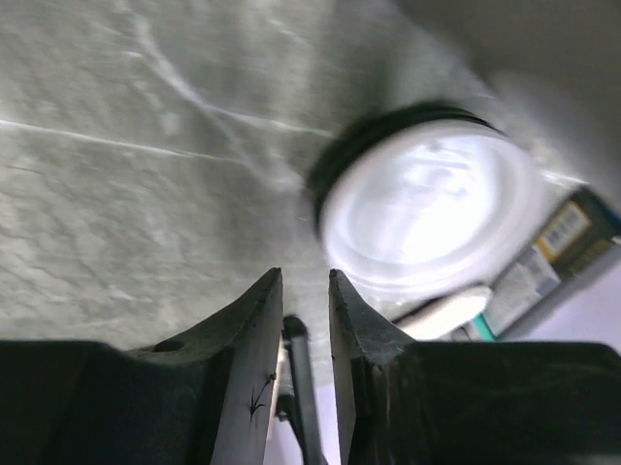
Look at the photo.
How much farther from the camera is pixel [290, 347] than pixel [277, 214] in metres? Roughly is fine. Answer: Looks like 0.09 m.
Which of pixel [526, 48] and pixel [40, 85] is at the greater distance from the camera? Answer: The more distant is pixel [40, 85].
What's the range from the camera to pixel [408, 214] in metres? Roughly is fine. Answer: That's 0.19 m.
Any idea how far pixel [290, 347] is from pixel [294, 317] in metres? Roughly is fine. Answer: Roughly 0.02 m.
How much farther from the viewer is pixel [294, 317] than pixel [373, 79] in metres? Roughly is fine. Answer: by 0.14 m
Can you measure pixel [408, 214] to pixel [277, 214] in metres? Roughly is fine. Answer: Estimated: 0.06 m.
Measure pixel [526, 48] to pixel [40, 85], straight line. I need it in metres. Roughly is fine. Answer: They're about 0.12 m apart.
